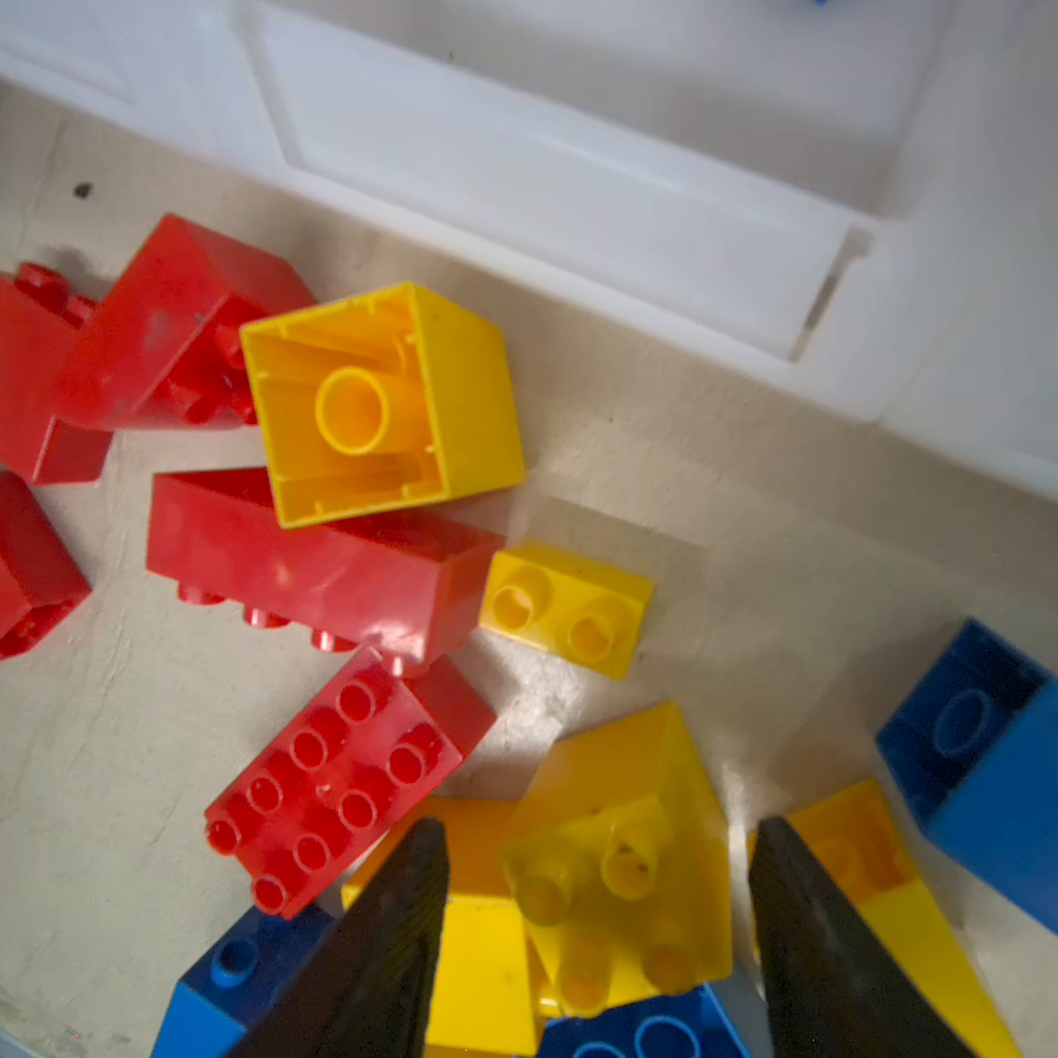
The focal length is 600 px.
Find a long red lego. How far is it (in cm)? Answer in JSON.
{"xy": [377, 740], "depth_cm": 13.3}
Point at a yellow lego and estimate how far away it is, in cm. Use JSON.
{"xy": [419, 354], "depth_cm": 9.4}
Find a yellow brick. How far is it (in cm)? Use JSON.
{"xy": [613, 857], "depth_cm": 10.3}
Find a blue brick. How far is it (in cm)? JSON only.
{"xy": [1047, 799], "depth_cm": 9.4}
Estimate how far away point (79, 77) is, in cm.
10.8
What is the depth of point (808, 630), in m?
0.13
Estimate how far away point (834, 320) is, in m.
0.08
